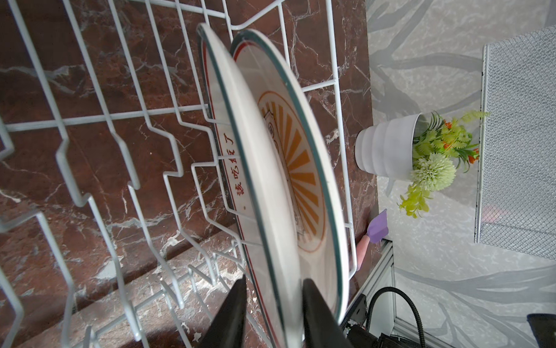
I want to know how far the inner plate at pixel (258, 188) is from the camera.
About 6.1 cm from the camera.
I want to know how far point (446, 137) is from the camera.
About 36.2 cm from the camera.
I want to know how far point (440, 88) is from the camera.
About 47.7 cm from the camera.
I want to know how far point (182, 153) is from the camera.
About 21.1 cm from the camera.
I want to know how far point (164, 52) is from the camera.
About 19.4 cm from the camera.
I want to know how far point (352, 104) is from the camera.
About 44.6 cm from the camera.
